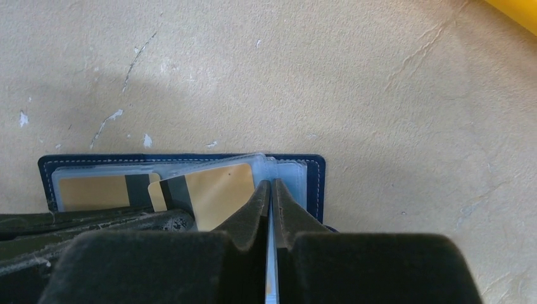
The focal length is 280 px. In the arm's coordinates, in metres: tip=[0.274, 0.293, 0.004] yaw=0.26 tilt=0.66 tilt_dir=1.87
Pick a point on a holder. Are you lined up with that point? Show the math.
Holder: at (313, 174)
Spot straight below the gripper: (271, 179)
Offset right in the picture ≈ 0.024 m
Offset up in the picture ≈ 0.004 m
Picture right, in the arm's axes = (cos(yaw), sin(yaw)) = (cos(0.26), sin(0.26)) = (0.966, 0.257)
Picture up, in the arm's axes = (-sin(yaw), cos(yaw)) = (-0.257, 0.966)
Move = offset right · picture right + offset up · picture up = 0.024 · (0.966, 0.257) + 0.004 · (-0.257, 0.966) = (0.022, 0.010) m
Target = tip + move = (0.274, 0.293) + (0.022, 0.010) = (0.296, 0.303) m
Length of the move = √(0.022² + 0.010²) = 0.024 m
Lined up (within 0.02 m)? 0.024 ≥ 0.02, so no
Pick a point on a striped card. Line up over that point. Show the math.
Striped card: at (211, 190)
Spot straight below the gripper: (271, 179)
Offset right in the picture ≈ -0.032 m
Offset up in the picture ≈ -0.004 m
Picture right, in the arm's axes = (cos(yaw), sin(yaw)) = (cos(0.26), sin(0.26)) = (0.966, 0.257)
Picture up, in the arm's axes = (-sin(yaw), cos(yaw)) = (-0.257, 0.966)
Move = offset right · picture right + offset up · picture up = -0.032 · (0.966, 0.257) + (-0.004) · (-0.257, 0.966) = (-0.030, -0.012) m
Target = tip + move = (0.274, 0.293) + (-0.030, -0.012) = (0.244, 0.281) m
Length of the move = √((-0.030)² + (-0.012)²) = 0.032 m
Lined up to begin with (within 0.02 m)? 0.032 ≥ 0.02, so no
